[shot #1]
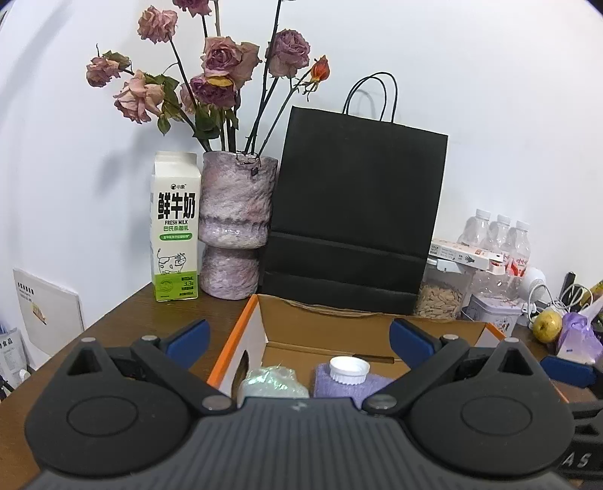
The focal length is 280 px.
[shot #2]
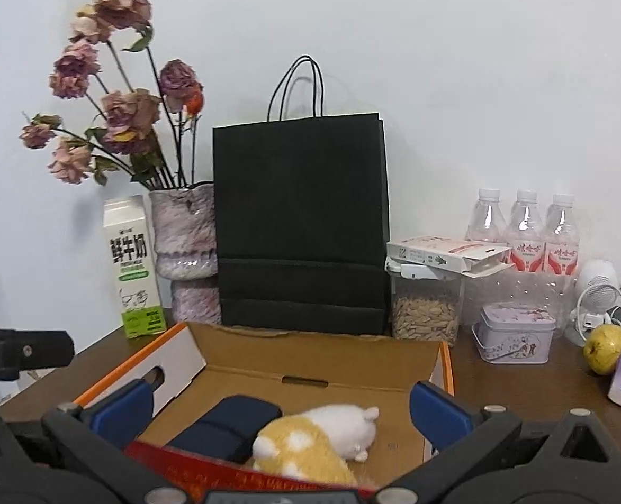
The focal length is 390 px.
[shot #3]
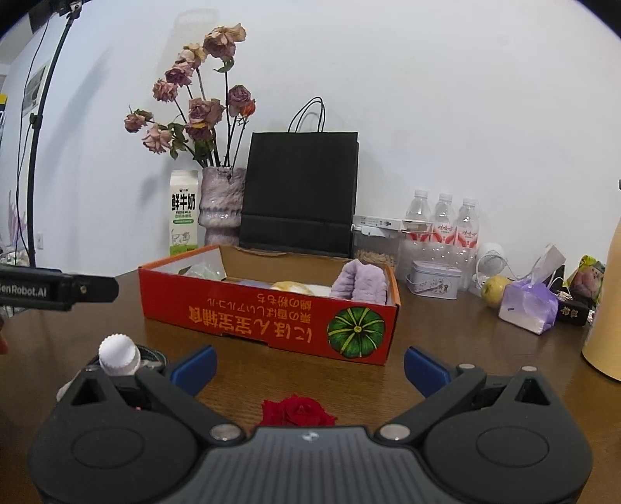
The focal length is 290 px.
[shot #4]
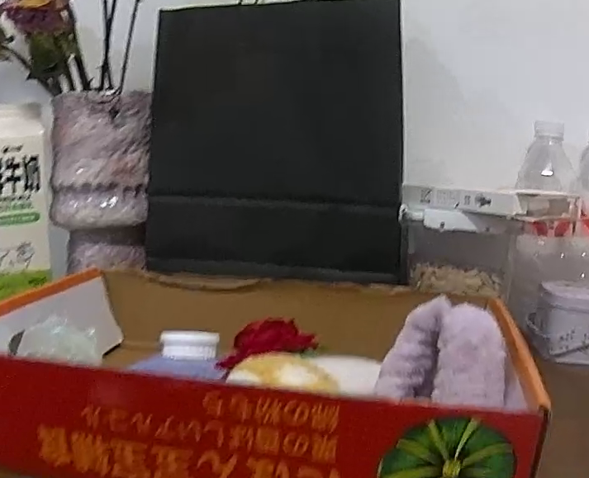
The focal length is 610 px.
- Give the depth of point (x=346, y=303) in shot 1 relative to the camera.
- Its depth is about 451 mm.
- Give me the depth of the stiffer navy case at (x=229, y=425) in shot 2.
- Depth: 342 mm.
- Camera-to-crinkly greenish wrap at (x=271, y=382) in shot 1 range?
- It's about 205 mm away.
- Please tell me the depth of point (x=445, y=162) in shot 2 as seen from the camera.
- I'd say 581 mm.
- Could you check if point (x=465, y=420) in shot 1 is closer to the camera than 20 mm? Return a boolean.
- false
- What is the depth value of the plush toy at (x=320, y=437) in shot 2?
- 291 mm.
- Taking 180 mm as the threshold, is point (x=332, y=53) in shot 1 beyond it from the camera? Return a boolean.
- true
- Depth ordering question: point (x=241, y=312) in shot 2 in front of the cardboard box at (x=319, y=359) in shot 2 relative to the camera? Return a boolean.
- false
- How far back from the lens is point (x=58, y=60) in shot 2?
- Point (x=58, y=60) in shot 2 sits about 409 mm away.
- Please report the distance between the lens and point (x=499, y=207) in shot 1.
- It's roughly 503 mm from the lens.
